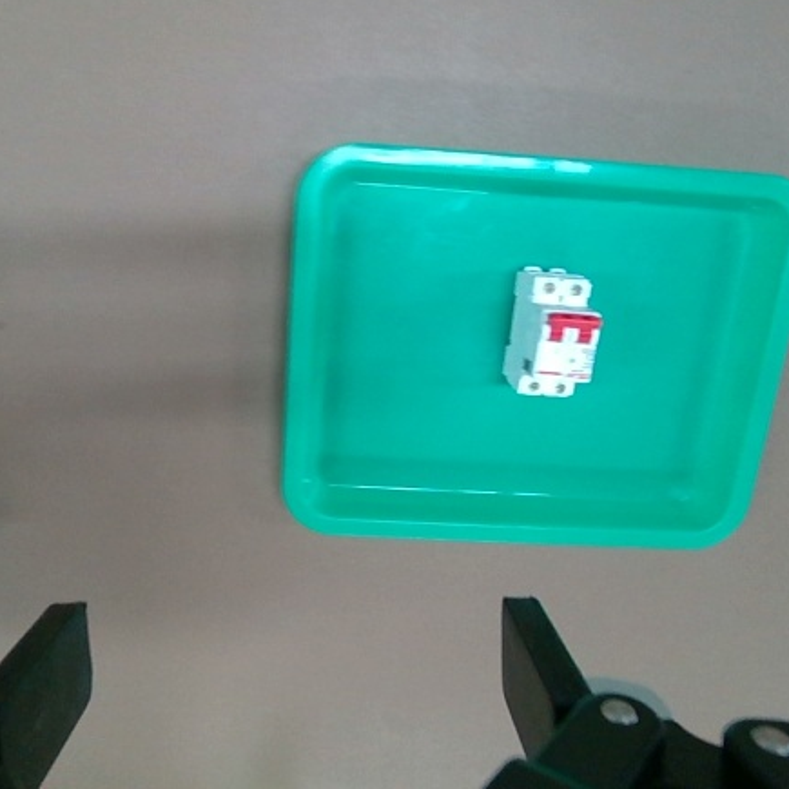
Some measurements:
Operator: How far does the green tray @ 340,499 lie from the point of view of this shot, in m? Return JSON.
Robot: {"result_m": 0.499}
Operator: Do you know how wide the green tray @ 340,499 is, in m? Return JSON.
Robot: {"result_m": 0.326}
